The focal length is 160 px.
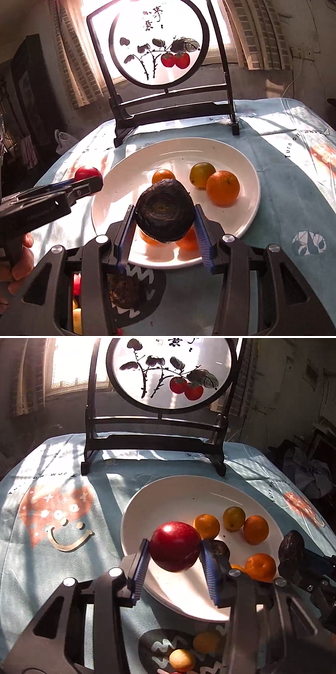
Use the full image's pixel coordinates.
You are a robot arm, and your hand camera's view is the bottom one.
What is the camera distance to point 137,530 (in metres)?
0.21

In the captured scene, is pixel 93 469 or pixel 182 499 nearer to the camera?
pixel 182 499

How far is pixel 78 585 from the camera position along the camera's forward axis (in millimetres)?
69

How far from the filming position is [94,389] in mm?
263

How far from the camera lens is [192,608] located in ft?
0.45

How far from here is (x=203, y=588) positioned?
0.17 m

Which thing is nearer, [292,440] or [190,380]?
[190,380]

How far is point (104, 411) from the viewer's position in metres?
0.79

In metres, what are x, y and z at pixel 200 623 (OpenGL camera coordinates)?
(0.035, -0.134, -0.141)

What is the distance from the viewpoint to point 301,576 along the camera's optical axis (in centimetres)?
9.2

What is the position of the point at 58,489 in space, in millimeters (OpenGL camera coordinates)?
(-217, 31, -258)

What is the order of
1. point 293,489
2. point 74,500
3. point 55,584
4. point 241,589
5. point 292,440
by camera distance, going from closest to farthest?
point 241,589 → point 55,584 → point 74,500 → point 293,489 → point 292,440

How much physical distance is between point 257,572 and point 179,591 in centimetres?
9.9

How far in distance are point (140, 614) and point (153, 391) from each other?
0.42 m

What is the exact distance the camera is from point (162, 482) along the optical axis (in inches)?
10.83

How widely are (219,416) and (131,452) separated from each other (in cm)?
27.1

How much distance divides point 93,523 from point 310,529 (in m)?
0.46
